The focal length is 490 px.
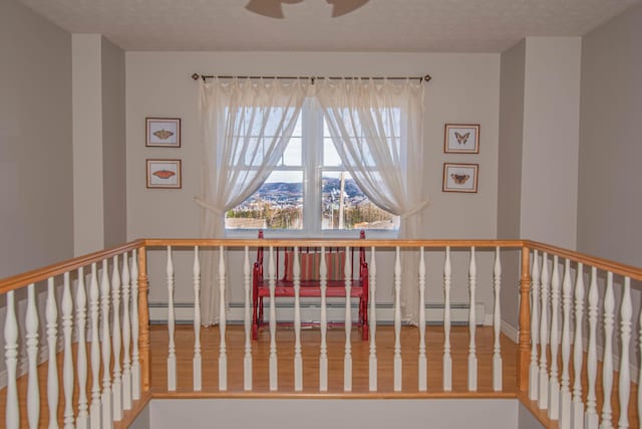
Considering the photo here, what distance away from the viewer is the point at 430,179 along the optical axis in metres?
4.89

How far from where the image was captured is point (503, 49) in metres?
4.67

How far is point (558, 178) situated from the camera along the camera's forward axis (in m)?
4.32

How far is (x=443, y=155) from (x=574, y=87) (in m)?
1.27

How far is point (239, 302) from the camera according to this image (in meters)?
4.89

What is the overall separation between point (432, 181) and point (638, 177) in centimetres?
183

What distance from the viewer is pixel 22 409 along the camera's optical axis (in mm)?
2928

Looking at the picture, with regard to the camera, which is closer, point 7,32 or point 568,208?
point 7,32

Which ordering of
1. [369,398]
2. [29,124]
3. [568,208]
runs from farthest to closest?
[568,208] → [29,124] → [369,398]

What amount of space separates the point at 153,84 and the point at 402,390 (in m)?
3.65

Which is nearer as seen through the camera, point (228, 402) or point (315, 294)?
point (228, 402)

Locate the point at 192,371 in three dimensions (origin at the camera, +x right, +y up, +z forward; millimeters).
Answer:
(-928, -1127, 3514)

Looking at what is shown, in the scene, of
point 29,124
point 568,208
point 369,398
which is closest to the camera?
point 369,398

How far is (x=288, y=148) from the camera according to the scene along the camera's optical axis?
4.92 meters

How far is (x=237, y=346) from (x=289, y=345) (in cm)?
45

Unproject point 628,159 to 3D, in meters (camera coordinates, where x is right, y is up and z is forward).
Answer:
(2.24, 0.40, 3.56)

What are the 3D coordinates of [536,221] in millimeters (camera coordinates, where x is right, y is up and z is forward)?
(1914, -62, 4340)

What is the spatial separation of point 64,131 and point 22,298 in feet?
4.82

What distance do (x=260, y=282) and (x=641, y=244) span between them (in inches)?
118

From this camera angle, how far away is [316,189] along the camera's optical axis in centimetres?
495

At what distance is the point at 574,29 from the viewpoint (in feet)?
13.2

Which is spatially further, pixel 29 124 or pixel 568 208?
pixel 568 208

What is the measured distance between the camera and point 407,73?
4832 mm
